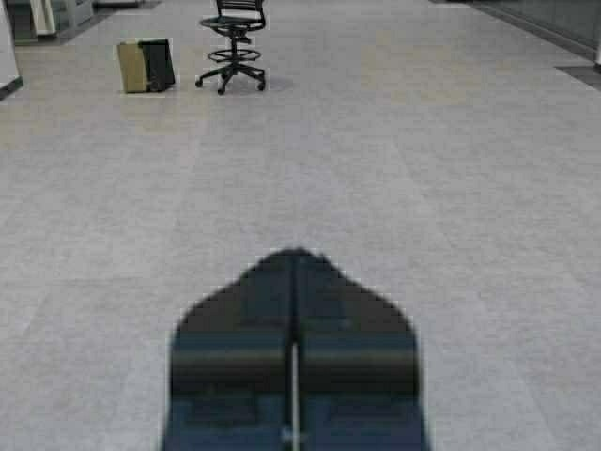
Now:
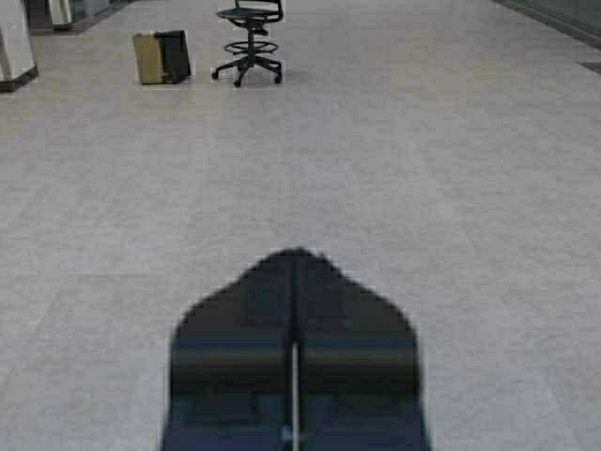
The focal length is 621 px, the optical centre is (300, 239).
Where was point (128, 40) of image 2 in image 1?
[112, 48]
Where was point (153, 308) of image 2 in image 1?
[139, 310]
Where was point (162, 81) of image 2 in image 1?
[147, 89]
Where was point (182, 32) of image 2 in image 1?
[167, 40]
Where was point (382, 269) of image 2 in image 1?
[363, 268]
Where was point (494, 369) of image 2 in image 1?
[470, 361]
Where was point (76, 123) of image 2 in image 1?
[61, 132]
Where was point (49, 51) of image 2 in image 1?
[33, 59]
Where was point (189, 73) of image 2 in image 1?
[173, 81]
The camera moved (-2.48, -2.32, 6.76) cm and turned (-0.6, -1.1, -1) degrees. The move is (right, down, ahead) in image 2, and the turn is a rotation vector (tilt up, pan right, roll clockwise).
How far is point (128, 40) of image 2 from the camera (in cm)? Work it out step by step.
Match in image 1: (112, 48)
Lens distortion: small
Without the rotation = (112, 48) rotated by (0.6, 1.1, 1) degrees = (128, 39)
Shift in y = 39 - 40 = -1 px, too small to triangulate
Depth by eye ~ 658.7 cm
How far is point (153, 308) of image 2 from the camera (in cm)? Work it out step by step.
Match in image 1: (139, 310)
Lens distortion: small
Without the rotation = (139, 310) rotated by (0.6, 1.1, 1) degrees = (151, 300)
Shift in y = 300 - 308 = -8 px, too small to triangulate
Depth by eye ~ 225.9 cm
